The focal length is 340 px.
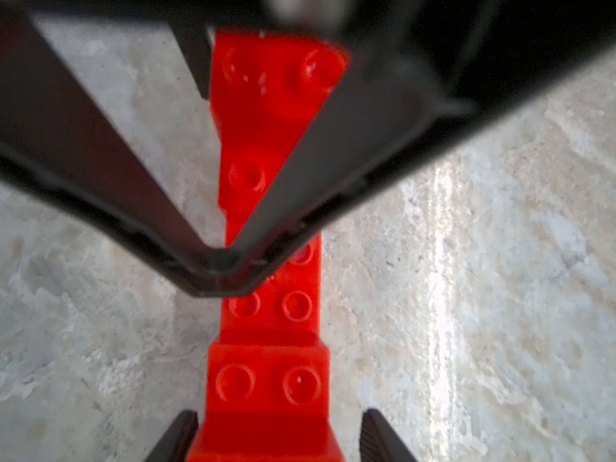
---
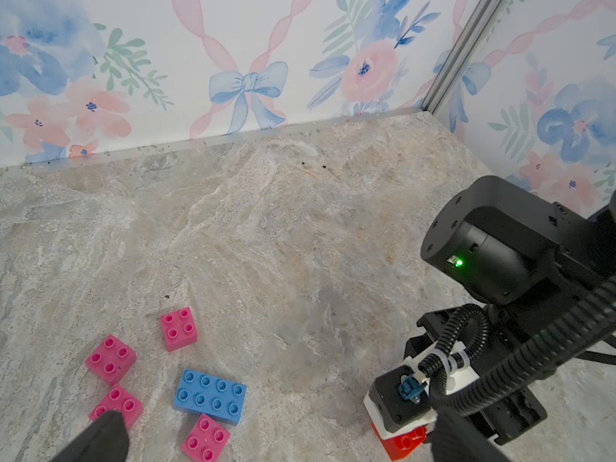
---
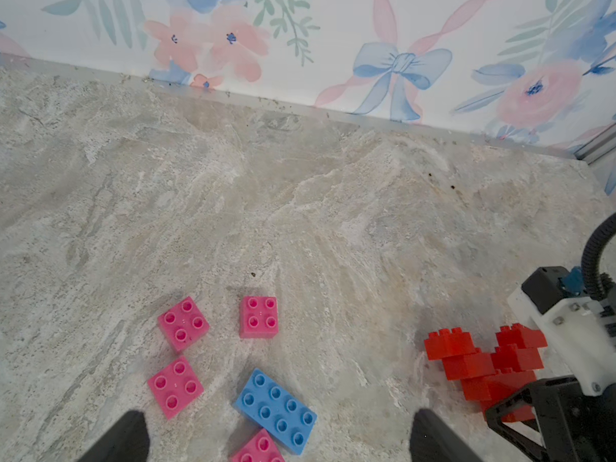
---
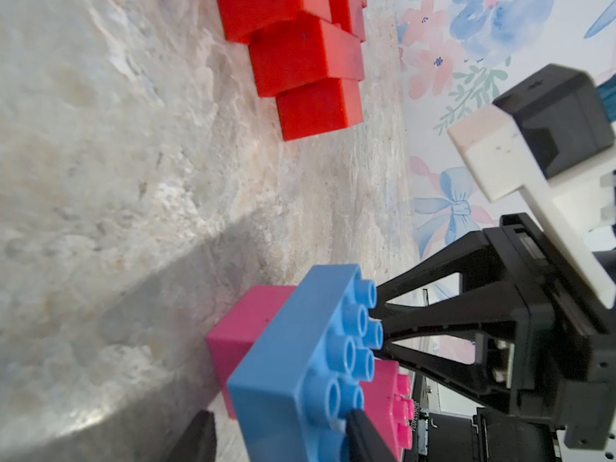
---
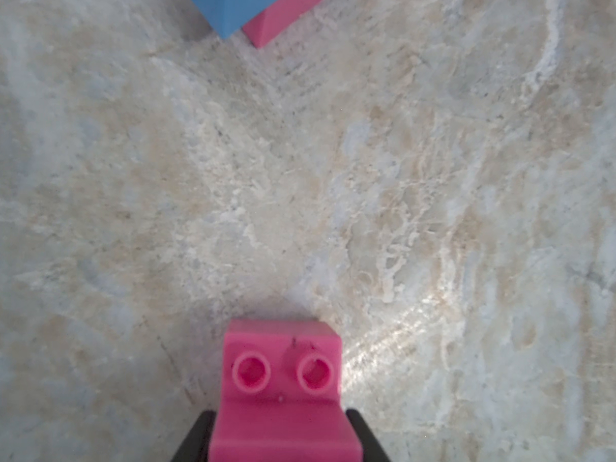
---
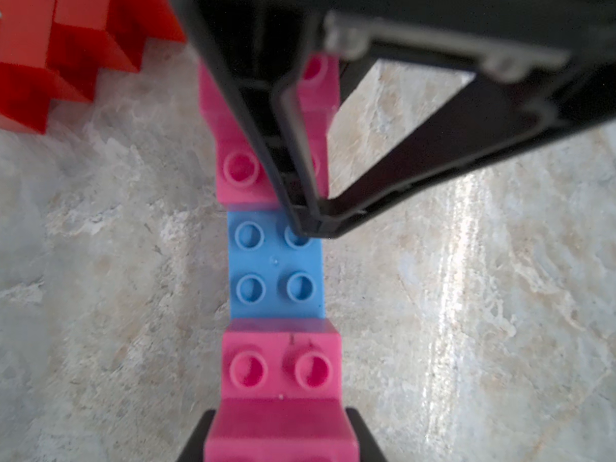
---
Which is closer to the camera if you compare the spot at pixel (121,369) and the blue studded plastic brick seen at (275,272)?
The blue studded plastic brick seen at (275,272)

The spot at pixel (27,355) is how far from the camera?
14.1 cm

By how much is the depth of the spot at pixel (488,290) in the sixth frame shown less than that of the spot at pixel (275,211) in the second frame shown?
35.3 cm

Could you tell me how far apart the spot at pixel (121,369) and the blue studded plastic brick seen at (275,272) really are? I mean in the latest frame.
9.1 cm

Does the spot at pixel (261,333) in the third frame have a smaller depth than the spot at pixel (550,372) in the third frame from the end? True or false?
False

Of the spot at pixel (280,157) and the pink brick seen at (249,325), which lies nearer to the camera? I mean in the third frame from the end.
The pink brick seen at (249,325)

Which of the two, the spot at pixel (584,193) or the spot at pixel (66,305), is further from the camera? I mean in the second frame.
The spot at pixel (584,193)

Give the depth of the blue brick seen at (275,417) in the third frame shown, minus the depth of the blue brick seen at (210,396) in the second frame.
-4.7 cm

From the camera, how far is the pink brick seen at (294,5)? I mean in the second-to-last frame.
10.7 cm

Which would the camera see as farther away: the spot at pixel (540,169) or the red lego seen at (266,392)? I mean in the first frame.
The spot at pixel (540,169)

